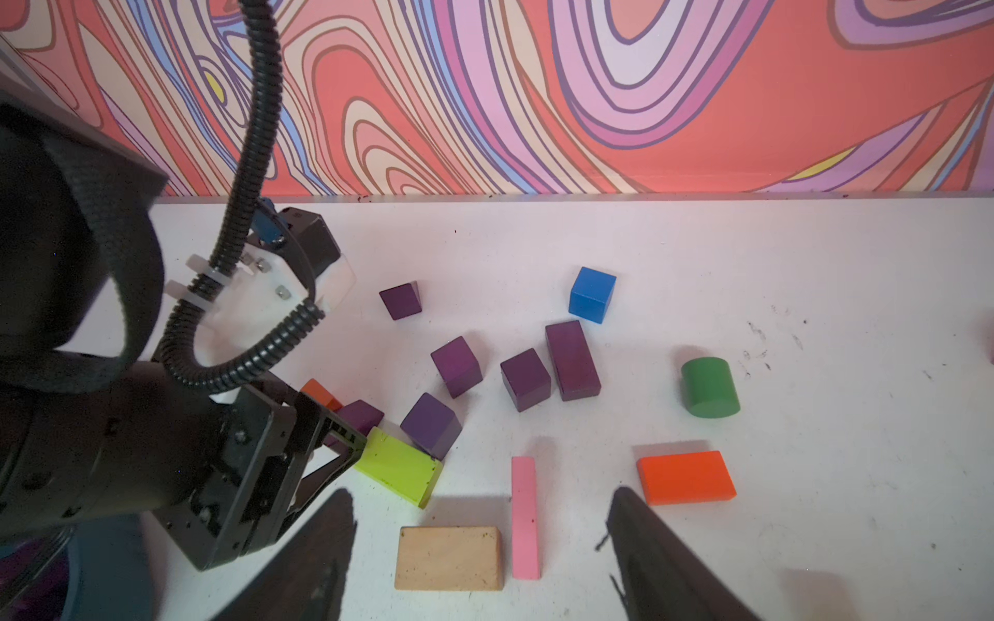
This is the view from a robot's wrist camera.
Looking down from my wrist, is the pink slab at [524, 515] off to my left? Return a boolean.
False
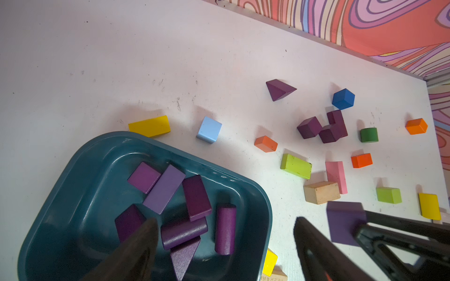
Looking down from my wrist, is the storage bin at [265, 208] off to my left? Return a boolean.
False
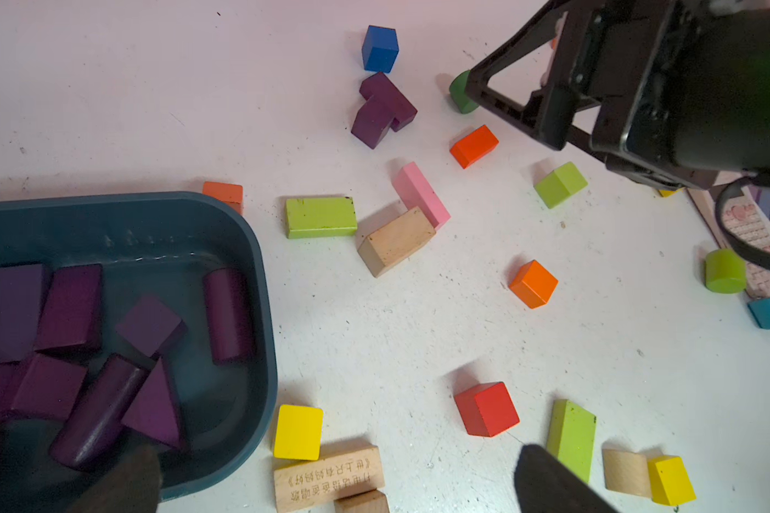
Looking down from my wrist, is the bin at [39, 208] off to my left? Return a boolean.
True
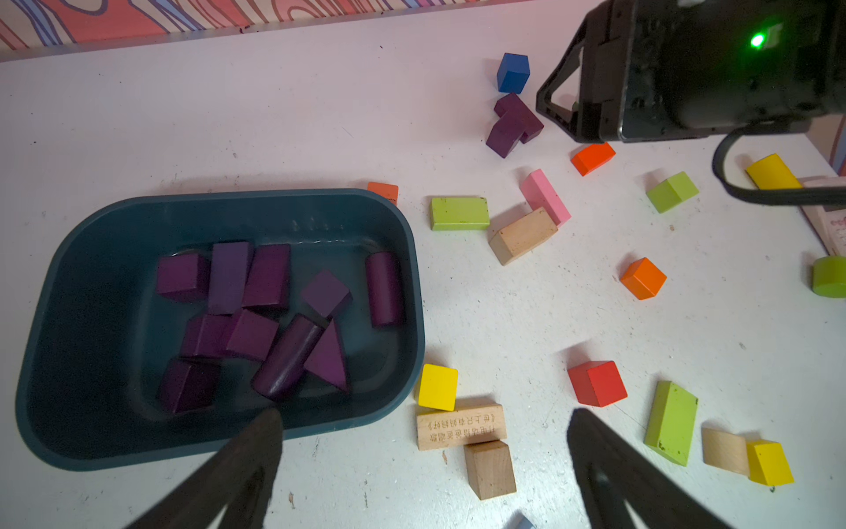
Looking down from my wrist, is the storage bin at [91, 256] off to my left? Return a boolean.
True
